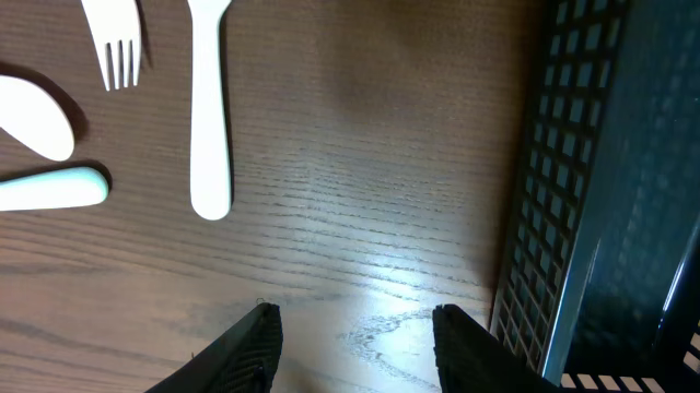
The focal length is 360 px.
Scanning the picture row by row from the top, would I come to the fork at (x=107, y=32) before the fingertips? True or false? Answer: True.
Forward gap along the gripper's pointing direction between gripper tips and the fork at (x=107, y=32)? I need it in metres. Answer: Ignoring sideways offset, the fork at (x=107, y=32) is ahead of the fingertips along the tool axis by 0.12 metres.
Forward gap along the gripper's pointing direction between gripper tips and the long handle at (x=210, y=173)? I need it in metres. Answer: Ignoring sideways offset, the long handle at (x=210, y=173) is ahead of the fingertips along the tool axis by 0.11 metres.
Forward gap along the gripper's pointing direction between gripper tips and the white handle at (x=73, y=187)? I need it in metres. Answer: Ignoring sideways offset, the white handle at (x=73, y=187) is ahead of the fingertips along the tool axis by 0.11 metres.
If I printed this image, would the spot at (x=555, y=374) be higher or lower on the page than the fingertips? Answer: In the image, the spot at (x=555, y=374) appears lower than the fingertips.
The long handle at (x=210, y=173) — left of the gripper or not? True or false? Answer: true
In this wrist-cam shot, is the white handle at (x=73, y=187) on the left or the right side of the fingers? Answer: To bring the tool in line with the white handle at (x=73, y=187), nudge it left.
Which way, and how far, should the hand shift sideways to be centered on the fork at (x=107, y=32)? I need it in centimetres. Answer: Lining my fingers up with the fork at (x=107, y=32) takes a sideways move of 12 centimetres to the left.
